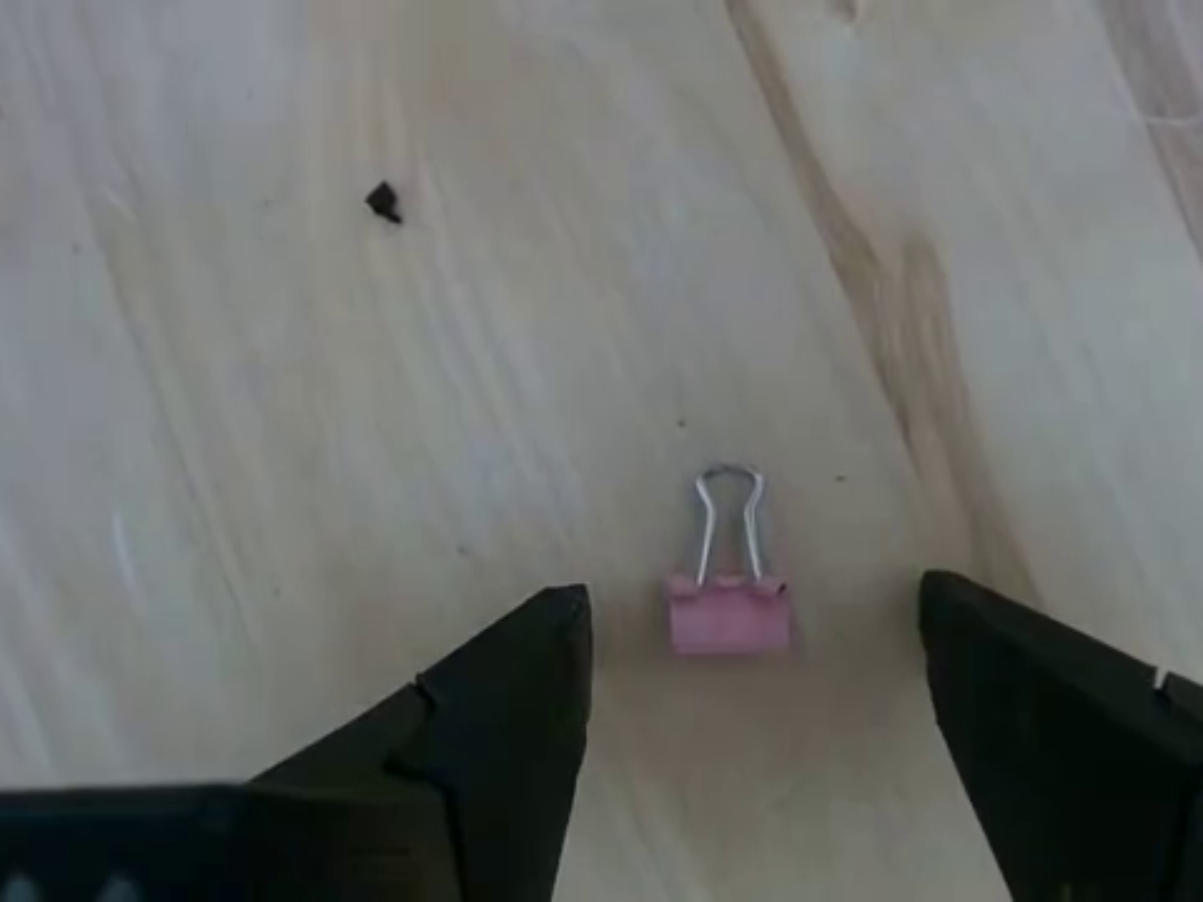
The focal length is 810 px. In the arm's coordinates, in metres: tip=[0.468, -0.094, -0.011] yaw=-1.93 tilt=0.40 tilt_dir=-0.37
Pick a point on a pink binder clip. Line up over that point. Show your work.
Pink binder clip: pixel (730, 610)
Where the gripper would land: (751, 601)
Offset right in the picture ≈ -0.003 m
Offset up in the picture ≈ 0.000 m
Picture right, in the arm's axes = (cos(yaw), sin(yaw)) = (cos(-1.93), sin(-1.93)) = (-0.352, -0.936)
Picture up, in the arm's axes = (-sin(yaw), cos(yaw)) = (0.936, -0.352)
Move = offset right * picture right + offset up * picture up = -0.003 * (-0.352, -0.936) + 0.000 * (0.936, -0.352) = (0.001, 0.003) m
New position = tip + move = (0.468, -0.094) + (0.001, 0.003) = (0.469, -0.091) m
Length of the move = sqrt(0.001^2 + 0.003^2) = 0.003 m
Lined up before the move (within 0.02 m)? 0.003 < 0.02, so yes
